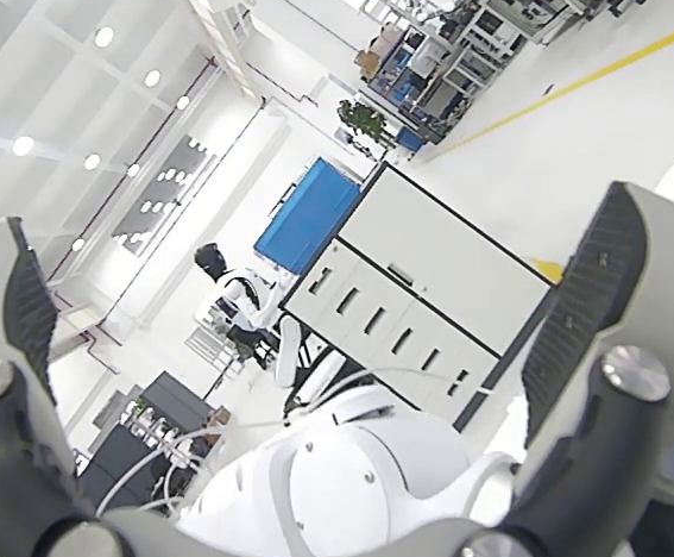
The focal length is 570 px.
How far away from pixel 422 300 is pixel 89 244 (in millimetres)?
6341

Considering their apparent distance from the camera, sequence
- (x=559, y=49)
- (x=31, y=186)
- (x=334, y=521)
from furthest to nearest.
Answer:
(x=31, y=186)
(x=559, y=49)
(x=334, y=521)

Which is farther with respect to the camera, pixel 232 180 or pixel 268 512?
pixel 232 180

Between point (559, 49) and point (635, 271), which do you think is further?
point (559, 49)

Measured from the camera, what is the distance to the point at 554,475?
0.275ft

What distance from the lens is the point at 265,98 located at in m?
7.421

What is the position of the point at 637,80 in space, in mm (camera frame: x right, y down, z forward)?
(1640, -1073, 3158)

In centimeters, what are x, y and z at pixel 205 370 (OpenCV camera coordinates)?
(-160.1, 112.0, 709.9)

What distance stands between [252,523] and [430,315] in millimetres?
2095

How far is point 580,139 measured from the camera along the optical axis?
11.022 feet

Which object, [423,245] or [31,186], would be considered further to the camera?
[31,186]

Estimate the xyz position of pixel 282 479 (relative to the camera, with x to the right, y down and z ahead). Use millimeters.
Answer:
(-40, 145, 440)

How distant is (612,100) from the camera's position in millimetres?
3309

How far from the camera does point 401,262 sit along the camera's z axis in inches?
96.42

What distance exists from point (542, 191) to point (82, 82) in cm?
500.0

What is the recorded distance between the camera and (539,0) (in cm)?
537.6

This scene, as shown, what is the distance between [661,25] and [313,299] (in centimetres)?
269.4

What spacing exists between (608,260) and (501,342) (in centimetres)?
250.6

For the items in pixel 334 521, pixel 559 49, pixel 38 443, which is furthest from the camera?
pixel 559 49

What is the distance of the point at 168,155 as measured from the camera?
748.1cm

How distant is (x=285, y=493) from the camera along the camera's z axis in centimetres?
43.3

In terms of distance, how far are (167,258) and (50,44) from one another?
317.2 cm

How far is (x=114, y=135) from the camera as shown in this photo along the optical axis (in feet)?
22.381
